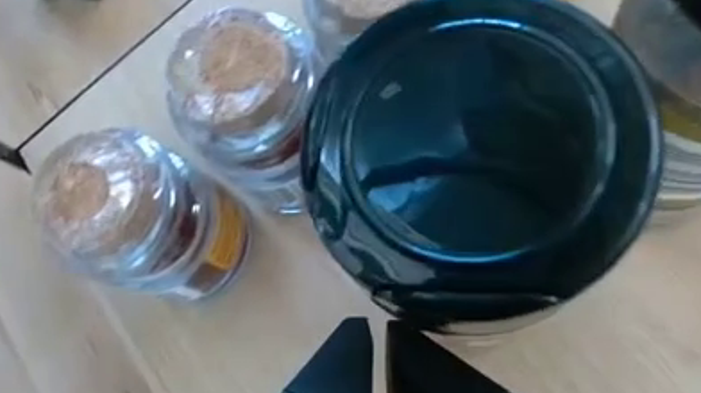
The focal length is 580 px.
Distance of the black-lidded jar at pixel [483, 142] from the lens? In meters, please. Its depth is about 0.073 m.
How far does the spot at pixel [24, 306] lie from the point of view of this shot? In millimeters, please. 249 mm, roughly.
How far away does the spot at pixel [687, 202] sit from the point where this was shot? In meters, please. That's 0.150 m.
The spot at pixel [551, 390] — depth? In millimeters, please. About 158 mm.
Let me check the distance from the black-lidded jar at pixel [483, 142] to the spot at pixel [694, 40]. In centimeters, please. They're about 4.5 cm apart.
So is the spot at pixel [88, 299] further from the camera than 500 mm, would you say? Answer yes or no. no
